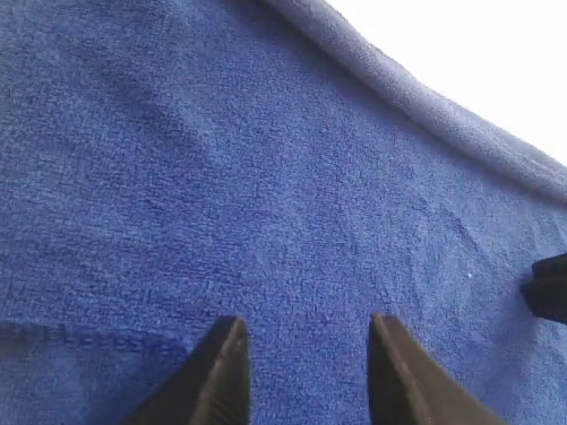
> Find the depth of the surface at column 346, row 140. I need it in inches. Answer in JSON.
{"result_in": 9.2}
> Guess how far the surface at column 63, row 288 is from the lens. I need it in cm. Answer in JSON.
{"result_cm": 13.9}
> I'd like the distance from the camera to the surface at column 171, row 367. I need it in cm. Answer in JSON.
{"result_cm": 15.2}
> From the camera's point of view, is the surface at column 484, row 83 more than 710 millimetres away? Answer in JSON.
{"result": false}
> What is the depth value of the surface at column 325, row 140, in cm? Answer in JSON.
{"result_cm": 22.5}
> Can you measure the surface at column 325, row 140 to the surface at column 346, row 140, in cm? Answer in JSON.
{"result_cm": 1.4}
